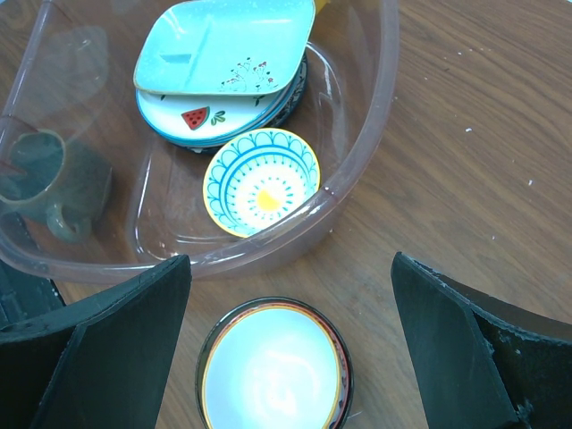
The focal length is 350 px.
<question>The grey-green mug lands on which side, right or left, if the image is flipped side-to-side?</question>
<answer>right</answer>
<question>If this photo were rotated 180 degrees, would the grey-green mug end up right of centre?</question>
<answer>yes</answer>
